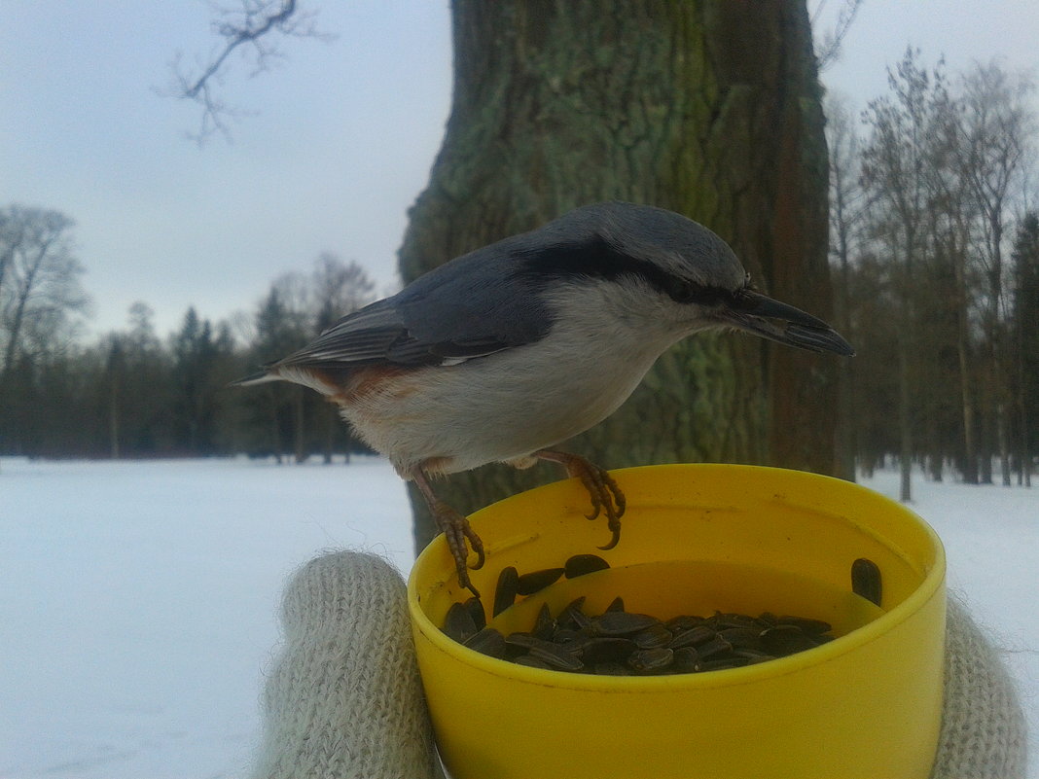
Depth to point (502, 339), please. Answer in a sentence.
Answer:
From where the picture was taken, point (502, 339) is about 0.222m away.
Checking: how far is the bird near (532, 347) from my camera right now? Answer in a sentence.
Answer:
From the viewpoint of this photo, the bird near (532, 347) is 0.216m away.
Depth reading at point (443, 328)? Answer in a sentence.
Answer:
The distance from the camera to point (443, 328) is 0.236m.
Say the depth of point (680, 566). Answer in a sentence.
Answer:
Looking through the camera, point (680, 566) is about 0.226m away.
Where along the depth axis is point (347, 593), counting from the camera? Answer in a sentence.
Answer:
The range from the camera to point (347, 593) is 0.215m.
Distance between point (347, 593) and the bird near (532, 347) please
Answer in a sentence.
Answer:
The 3D distance between point (347, 593) and the bird near (532, 347) comes to 0.071m.
